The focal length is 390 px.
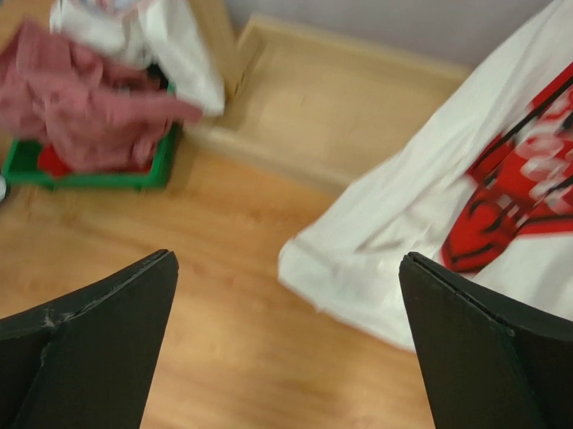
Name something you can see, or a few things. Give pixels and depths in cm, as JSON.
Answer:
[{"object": "t-shirt", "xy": [539, 179], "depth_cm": 36.0}]

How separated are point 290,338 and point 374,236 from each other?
0.174 meters

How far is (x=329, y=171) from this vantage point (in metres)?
0.533

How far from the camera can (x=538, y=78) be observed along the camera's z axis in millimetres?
413

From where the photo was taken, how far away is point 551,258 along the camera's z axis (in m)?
0.319

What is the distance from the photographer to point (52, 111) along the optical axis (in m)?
0.465

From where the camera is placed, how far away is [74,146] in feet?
1.731

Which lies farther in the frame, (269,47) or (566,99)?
(269,47)

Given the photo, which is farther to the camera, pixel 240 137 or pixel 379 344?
pixel 240 137

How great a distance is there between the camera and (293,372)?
490 millimetres

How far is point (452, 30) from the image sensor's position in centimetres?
56.9

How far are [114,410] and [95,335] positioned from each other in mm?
24

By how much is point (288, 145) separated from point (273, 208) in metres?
0.106

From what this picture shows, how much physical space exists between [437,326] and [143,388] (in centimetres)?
9.0

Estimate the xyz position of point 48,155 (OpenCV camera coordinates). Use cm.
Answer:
(-35.1, -8.7, 56.5)

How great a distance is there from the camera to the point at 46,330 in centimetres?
7.2

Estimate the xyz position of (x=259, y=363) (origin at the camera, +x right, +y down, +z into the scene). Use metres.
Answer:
(-0.035, 0.193, 0.498)

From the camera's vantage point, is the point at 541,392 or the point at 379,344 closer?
the point at 541,392
